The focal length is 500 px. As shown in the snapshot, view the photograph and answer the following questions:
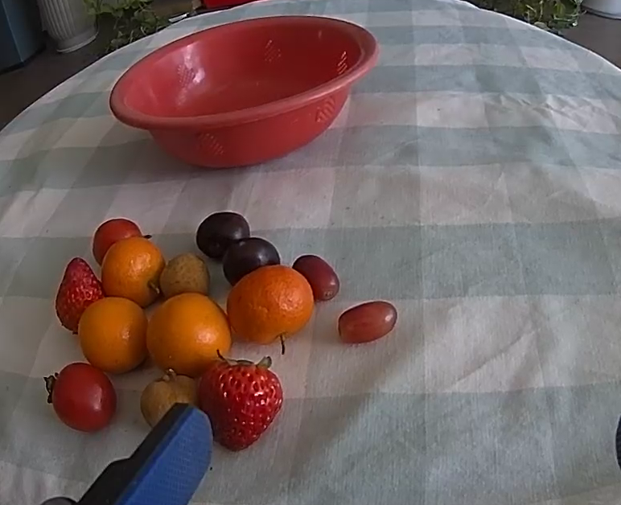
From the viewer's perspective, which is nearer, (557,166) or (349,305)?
(349,305)

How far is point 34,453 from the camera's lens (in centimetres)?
20.4

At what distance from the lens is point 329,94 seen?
0.919ft

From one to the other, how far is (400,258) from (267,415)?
0.11 metres

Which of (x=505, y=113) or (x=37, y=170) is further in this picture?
(x=37, y=170)

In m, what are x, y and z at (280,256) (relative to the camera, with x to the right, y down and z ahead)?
(-0.017, 0.002, 0.273)

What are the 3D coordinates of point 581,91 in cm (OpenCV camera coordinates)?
(22.8, -14.4, 36.5)

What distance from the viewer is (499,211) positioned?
10.71 inches

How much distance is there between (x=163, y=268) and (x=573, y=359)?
0.693 feet

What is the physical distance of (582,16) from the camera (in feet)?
6.17

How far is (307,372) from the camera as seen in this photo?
21.9cm

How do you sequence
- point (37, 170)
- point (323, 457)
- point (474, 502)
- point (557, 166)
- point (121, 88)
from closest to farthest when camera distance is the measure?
1. point (474, 502)
2. point (323, 457)
3. point (557, 166)
4. point (121, 88)
5. point (37, 170)

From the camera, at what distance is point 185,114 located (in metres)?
0.38

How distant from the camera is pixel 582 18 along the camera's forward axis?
6.084ft

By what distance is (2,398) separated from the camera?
0.755 feet

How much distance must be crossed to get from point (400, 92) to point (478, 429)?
0.29 m

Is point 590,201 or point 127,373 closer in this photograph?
point 127,373

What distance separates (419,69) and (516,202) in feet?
0.63

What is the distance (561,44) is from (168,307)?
465 mm

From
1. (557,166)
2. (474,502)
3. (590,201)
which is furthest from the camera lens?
(557,166)

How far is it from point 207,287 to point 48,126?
32.6 centimetres

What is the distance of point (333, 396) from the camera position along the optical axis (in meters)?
0.21

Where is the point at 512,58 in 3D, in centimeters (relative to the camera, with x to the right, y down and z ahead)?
(18.5, -18.9, 41.7)
